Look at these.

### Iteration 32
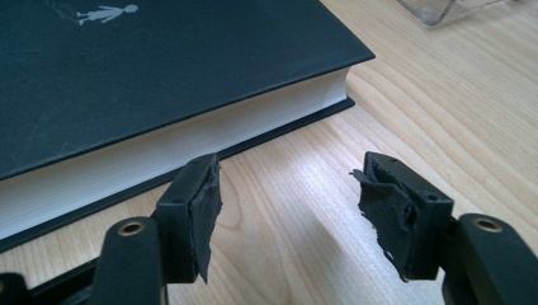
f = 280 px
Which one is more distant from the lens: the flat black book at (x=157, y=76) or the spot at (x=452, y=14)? spot at (x=452, y=14)
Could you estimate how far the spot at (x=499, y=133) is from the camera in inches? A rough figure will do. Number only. 6
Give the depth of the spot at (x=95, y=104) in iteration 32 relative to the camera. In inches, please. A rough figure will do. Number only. 4

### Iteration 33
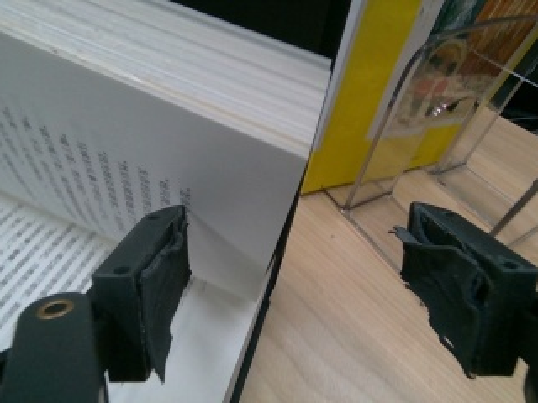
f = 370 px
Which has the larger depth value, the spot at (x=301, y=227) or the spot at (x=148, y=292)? spot at (x=301, y=227)
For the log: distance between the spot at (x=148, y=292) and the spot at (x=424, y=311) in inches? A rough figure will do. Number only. 7
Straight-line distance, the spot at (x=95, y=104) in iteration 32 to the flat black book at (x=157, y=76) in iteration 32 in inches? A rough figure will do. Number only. 1
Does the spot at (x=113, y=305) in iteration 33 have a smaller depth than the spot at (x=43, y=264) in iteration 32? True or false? True.
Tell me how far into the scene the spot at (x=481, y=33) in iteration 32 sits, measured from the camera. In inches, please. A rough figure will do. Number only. 8
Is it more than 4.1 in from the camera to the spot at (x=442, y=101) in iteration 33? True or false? True.
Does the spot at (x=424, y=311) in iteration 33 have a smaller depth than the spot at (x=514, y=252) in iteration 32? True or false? False.
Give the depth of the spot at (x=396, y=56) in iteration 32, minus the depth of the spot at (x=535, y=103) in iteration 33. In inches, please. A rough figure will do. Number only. -62
